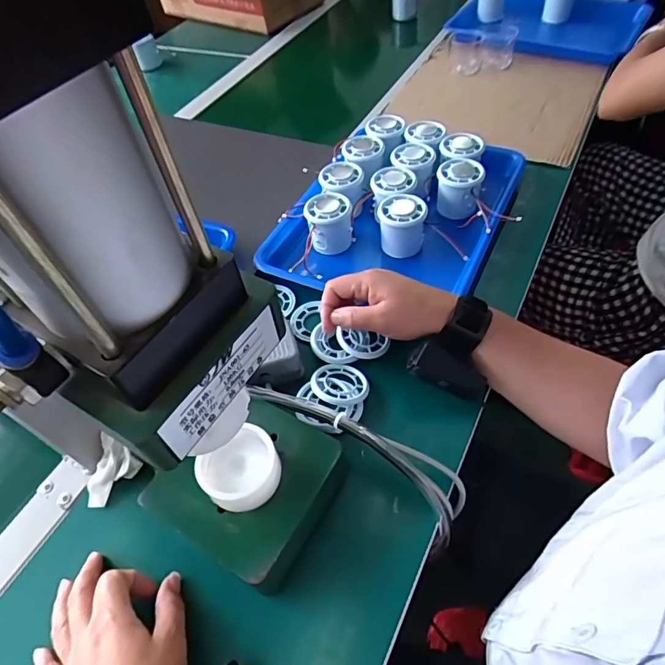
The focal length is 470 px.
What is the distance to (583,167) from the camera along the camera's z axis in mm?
1124

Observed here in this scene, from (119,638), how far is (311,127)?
4.528ft

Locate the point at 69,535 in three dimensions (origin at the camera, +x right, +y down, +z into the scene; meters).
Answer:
(-0.226, 0.175, 0.404)

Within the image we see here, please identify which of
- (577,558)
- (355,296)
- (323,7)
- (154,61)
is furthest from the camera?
(323,7)

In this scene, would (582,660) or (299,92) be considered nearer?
(582,660)

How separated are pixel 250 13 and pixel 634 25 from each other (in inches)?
33.76

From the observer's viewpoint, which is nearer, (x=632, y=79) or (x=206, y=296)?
(x=206, y=296)

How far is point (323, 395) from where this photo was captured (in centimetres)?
45.1

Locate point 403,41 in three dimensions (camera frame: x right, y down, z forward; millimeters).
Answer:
(171, -698, 1129)

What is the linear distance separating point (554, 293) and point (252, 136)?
0.625m

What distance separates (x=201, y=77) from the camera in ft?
3.537

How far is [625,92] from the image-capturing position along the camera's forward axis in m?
0.645

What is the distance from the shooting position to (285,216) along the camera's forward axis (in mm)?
612

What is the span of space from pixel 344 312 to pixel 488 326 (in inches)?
5.24

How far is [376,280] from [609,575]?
11.10 inches

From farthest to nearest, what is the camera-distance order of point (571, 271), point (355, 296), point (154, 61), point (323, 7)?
point (323, 7) → point (154, 61) → point (571, 271) → point (355, 296)

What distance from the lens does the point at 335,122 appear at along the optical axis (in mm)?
1449

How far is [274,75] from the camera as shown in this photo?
3.982ft

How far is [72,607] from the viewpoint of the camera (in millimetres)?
339

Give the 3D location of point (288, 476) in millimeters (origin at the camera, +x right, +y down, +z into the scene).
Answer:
(-35, 117, 380)

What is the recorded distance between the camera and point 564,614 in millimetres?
290

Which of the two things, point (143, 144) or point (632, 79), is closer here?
point (143, 144)

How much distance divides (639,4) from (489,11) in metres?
0.354
